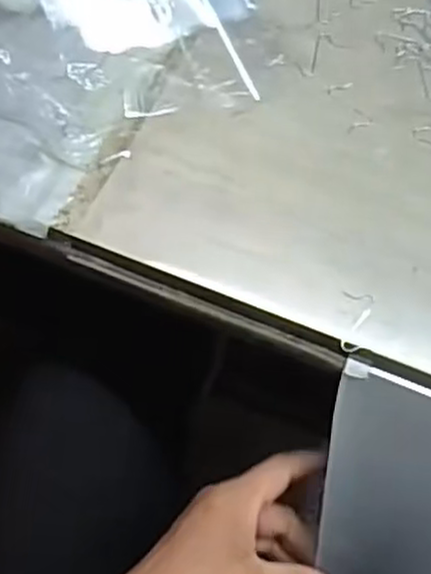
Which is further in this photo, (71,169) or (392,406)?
(71,169)

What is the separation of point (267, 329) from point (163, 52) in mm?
197

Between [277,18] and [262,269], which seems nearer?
[262,269]

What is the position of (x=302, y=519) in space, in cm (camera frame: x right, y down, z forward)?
(5.3, 14.0, 42.7)

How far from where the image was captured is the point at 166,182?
0.423 metres

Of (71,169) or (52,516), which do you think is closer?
(71,169)

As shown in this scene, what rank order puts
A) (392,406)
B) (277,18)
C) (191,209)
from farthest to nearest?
(277,18) → (191,209) → (392,406)

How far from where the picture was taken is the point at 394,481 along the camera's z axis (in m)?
0.388

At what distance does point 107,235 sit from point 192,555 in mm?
179

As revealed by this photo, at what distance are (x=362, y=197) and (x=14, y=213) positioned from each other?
0.653ft

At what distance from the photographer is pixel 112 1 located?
0.475 m

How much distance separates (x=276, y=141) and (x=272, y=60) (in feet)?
0.195

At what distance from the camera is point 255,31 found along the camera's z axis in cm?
46.3

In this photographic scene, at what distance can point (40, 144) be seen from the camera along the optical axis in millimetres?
436

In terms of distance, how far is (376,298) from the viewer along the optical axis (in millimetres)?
379

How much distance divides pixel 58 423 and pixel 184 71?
0.249m

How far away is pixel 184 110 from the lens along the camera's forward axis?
17.50 inches

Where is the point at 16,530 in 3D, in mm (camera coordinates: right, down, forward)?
(-130, 160, 475)

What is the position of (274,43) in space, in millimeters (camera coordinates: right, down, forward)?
(38, -154, 461)

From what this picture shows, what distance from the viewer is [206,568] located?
369mm

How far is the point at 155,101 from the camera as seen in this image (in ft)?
1.476

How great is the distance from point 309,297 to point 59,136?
0.179 meters

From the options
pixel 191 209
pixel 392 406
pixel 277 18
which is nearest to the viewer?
pixel 392 406
